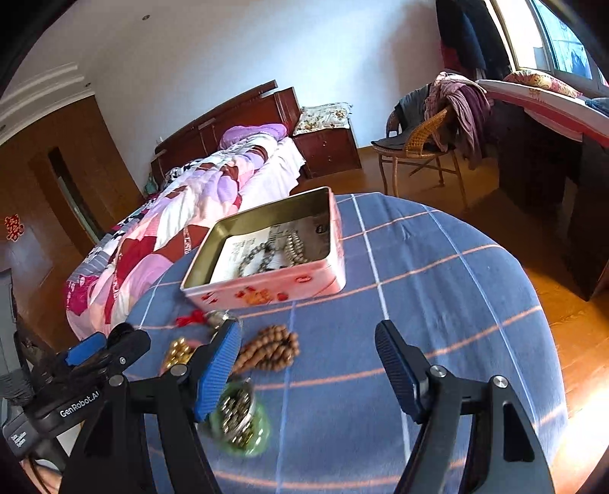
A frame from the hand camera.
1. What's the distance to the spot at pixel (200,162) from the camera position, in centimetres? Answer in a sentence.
From the lens, the spot at pixel (200,162) is about 166.3 centimetres away.
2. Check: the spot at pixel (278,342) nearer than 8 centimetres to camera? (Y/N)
N.
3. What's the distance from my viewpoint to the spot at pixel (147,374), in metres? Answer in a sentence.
The spot at pixel (147,374) lies at roughly 0.232 metres from the camera.
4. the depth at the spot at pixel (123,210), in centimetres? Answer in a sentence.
The spot at pixel (123,210) appears at a camera distance of 252.8 centimetres.
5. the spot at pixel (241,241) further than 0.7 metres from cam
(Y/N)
N.
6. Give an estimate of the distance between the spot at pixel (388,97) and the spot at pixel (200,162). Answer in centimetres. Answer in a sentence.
The spot at pixel (388,97) and the spot at pixel (200,162) sit about 186.0 centimetres from each other.
